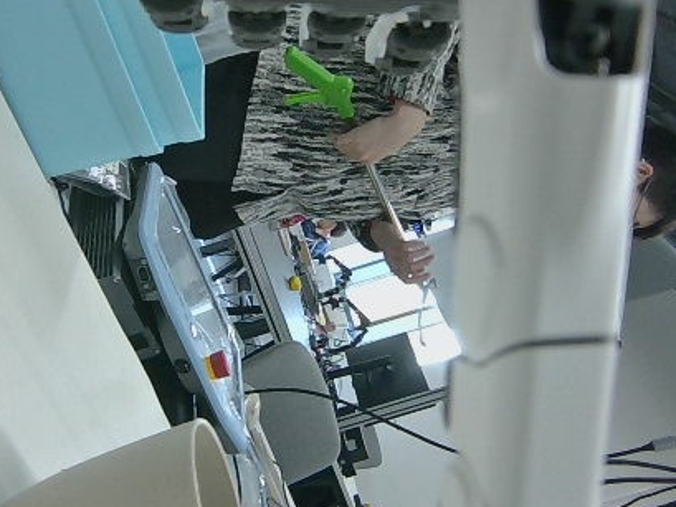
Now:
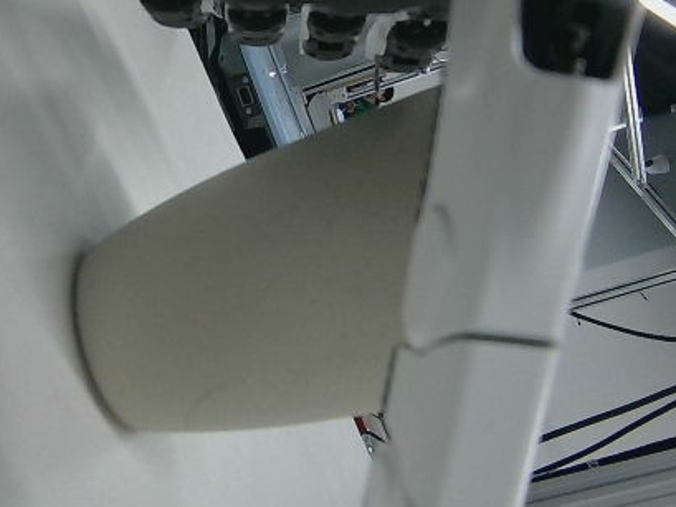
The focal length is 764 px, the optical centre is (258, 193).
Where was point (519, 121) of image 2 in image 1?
moved
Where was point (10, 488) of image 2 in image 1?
out of view
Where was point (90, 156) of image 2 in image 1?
out of view
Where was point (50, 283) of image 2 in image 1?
out of view
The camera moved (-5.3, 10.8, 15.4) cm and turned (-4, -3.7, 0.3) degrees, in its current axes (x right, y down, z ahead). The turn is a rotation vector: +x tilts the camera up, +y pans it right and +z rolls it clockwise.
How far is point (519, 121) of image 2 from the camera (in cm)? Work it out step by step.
Match in image 1: it moved, so can't triangulate
Depth by eye ≈ 7.4 cm
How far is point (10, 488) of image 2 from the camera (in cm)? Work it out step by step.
Match in image 1: out of view, so can't triangulate
Depth by eye ≈ 14.4 cm
